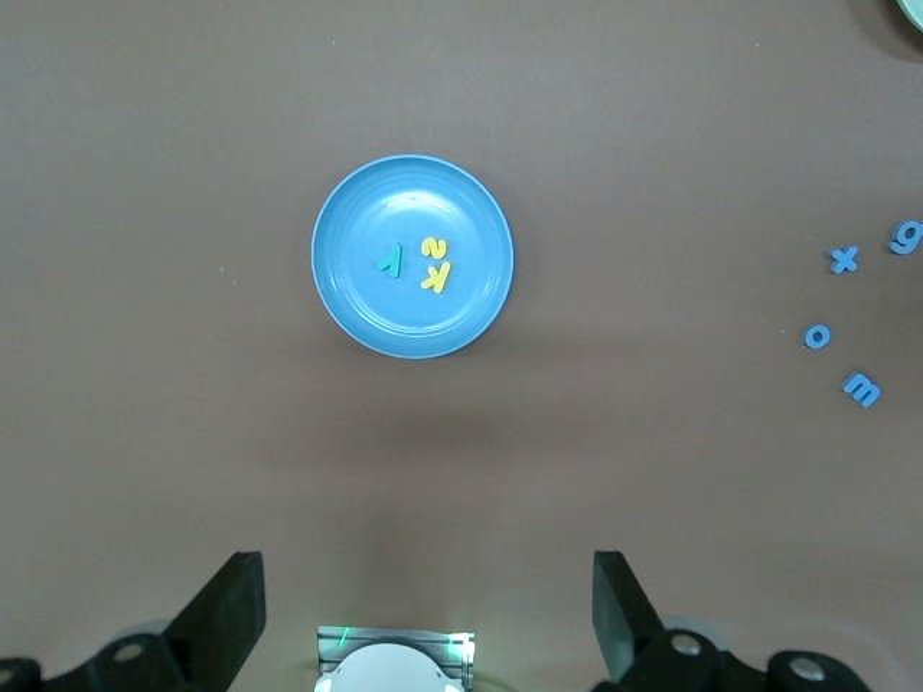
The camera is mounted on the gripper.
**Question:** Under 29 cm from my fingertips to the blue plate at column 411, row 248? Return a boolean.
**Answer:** false

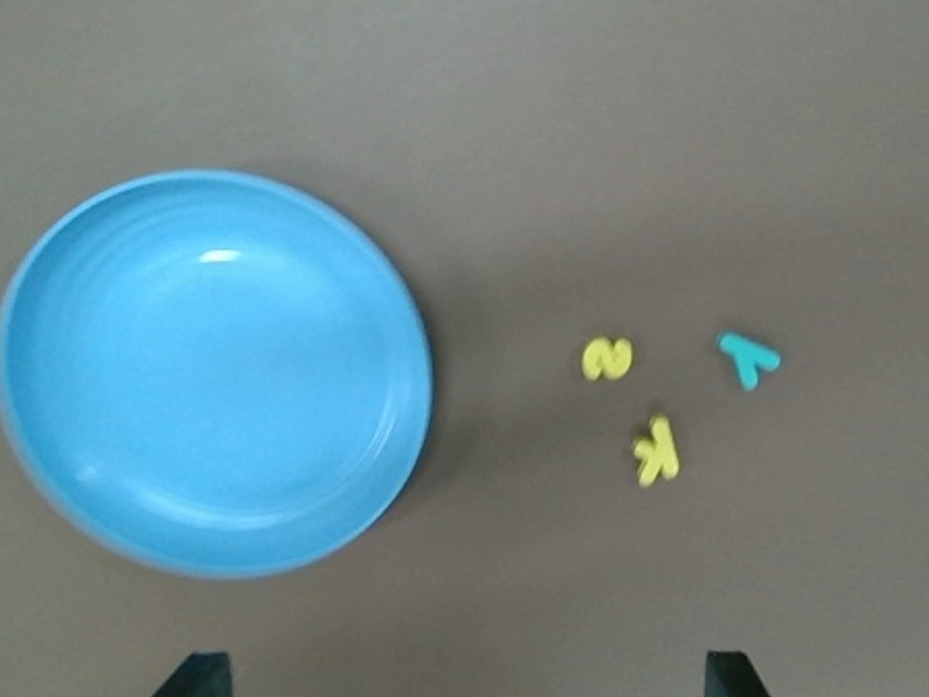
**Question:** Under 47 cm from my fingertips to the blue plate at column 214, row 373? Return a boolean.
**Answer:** true

